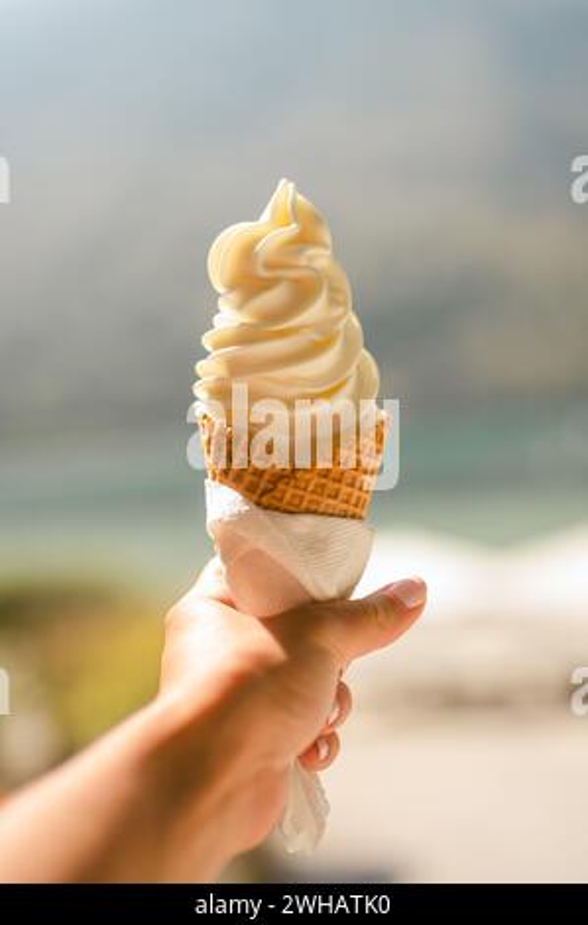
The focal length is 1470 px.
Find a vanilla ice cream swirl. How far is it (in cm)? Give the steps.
Position in the image: (284, 313)
Opposite edges: (280, 182), (294, 406)
Apparent size = √((294 - 280)² + (406 - 182)²) = 224 px
Real size ≈ 8.1 cm
Distance = focal length × real size / apparent size = 1470 × 8.1 / 224 = 53.2 cm
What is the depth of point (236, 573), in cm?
52.3
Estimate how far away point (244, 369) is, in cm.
52.4
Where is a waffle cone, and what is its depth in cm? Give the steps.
Position in the image: (299, 481)
Opposite edges: (207, 465), (372, 483)
Apparent size = √((372 - 207)² + (483 - 465)²) = 166 px
Real size ≈ 5.9 cm
Distance = focal length × real size / apparent size = 1470 × 5.9 / 166 = 52.2 cm
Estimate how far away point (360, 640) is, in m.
0.52
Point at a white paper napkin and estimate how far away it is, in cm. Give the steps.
Position in the image: (278, 587)
Opposite edges: (278, 512), (313, 847)
Apparent size = √((313 - 278)² + (847 - 512)²) = 337 px
Real size ≈ 11.9 cm
Distance = focal length × real size / apparent size = 1470 × 11.9 / 337 = 51.9 cm
